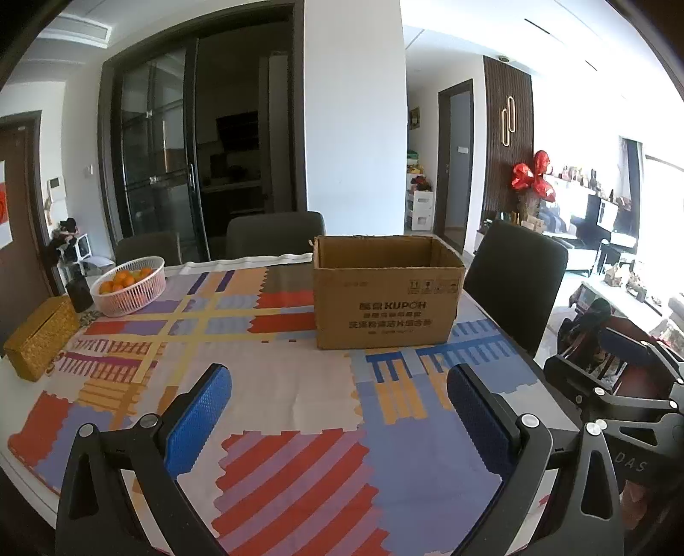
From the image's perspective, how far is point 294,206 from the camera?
1495 millimetres

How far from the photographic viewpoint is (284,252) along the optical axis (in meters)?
0.90

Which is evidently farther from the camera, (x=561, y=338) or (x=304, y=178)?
(x=304, y=178)

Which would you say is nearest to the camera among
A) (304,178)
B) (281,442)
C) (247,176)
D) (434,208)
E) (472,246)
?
(281,442)

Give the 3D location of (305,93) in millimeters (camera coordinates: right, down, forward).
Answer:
(-183, -1080, 1132)

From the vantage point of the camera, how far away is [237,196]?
122.26 inches

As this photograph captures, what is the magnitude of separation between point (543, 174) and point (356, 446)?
3.05m

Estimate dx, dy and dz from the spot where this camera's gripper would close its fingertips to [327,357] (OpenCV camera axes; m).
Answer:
(-0.018, 0.071, 0.277)

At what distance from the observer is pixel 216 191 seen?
9.988 feet

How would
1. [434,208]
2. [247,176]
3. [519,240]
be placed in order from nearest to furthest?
[519,240] < [247,176] < [434,208]

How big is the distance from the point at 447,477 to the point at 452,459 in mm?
25

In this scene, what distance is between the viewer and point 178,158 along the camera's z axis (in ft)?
4.32

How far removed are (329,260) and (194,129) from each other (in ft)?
4.96

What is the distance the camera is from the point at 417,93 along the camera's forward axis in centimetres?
316.3

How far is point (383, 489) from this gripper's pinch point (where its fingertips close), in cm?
20.1

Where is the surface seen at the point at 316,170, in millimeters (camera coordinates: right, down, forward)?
(-127, -677, 1363)

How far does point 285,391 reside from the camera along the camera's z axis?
34.6 centimetres

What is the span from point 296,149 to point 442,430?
143.8cm

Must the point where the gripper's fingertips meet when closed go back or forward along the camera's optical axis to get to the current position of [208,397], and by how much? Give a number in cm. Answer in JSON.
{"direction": "back", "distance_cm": 4.3}

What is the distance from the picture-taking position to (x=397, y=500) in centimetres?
20.4

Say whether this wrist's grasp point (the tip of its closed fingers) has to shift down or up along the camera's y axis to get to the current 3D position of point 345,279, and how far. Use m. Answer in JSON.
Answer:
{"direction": "up", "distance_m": 0.049}

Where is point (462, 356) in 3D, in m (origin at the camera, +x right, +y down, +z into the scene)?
(0.206, 0.109, 0.395)

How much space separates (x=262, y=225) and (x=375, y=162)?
33.24 inches

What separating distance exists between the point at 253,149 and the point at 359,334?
3.38 metres

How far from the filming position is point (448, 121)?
2774 mm

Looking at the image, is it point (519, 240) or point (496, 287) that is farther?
point (496, 287)

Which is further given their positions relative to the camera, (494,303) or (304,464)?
(494,303)
